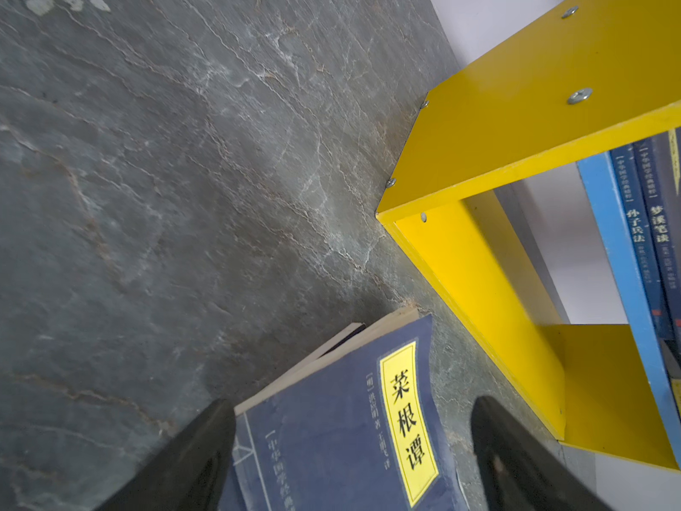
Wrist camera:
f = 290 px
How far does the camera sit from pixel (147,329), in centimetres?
12.7 centimetres
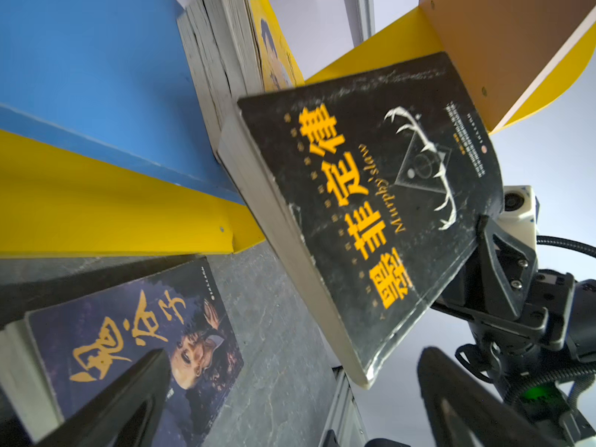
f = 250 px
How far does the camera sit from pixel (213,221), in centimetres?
39.5 centimetres
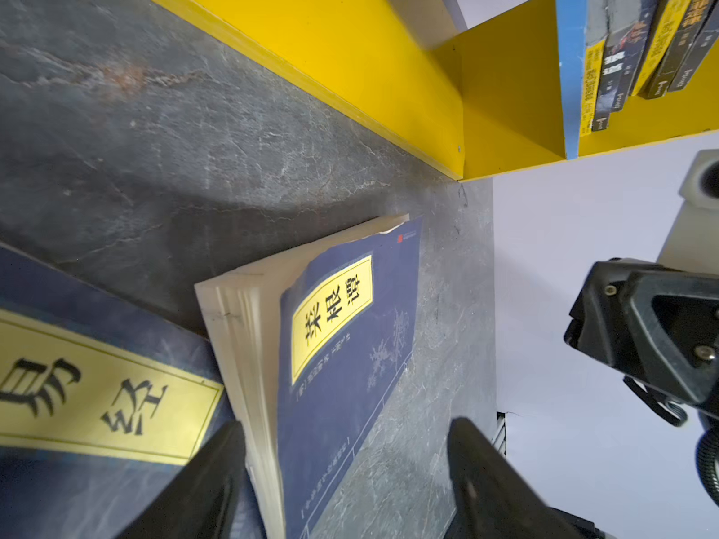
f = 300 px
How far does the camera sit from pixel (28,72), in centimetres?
8.8 centimetres
